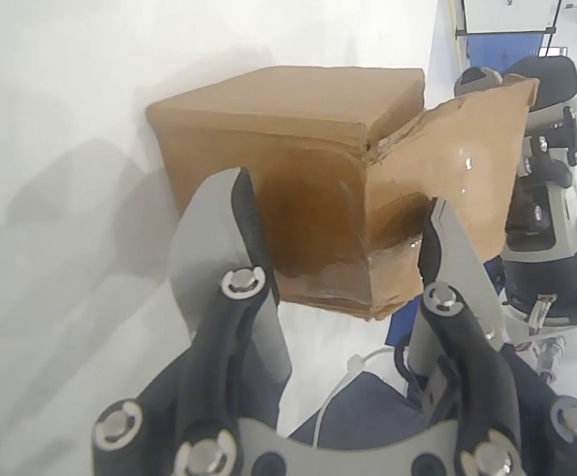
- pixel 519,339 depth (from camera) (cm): 20
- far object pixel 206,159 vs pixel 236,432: pixel 206,159
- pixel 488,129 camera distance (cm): 13
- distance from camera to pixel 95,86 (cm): 12
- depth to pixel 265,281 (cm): 9
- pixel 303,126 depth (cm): 11
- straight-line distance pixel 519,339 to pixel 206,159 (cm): 19
